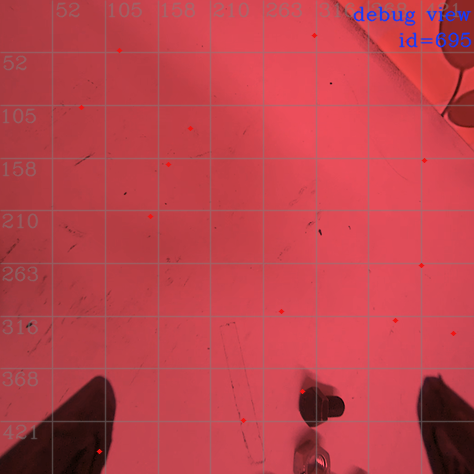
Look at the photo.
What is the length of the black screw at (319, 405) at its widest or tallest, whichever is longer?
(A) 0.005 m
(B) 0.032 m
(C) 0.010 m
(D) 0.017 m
B
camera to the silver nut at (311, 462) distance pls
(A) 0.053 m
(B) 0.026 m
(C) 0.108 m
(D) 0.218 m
D
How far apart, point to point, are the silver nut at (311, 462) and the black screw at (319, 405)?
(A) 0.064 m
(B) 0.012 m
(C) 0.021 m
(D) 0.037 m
D
